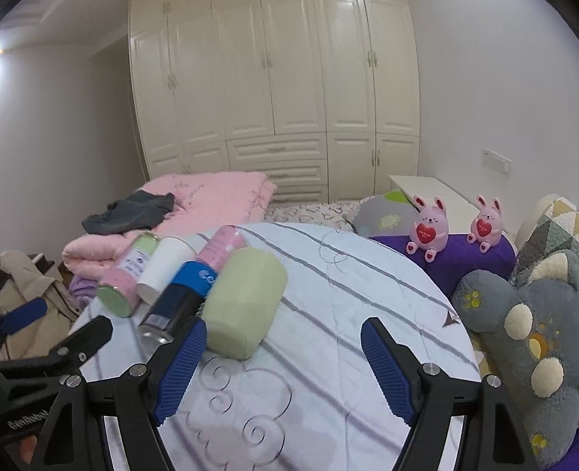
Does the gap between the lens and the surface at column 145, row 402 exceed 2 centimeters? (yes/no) Yes.
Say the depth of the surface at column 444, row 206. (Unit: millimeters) It's 547 millimeters away.
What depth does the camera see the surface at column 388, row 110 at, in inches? I'd say 65.9 inches.
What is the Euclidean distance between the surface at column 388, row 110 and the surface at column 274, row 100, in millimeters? I get 906 millimeters.
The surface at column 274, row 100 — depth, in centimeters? Approximately 170.2 centimeters.
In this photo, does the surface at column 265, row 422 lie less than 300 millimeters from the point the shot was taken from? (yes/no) Yes.
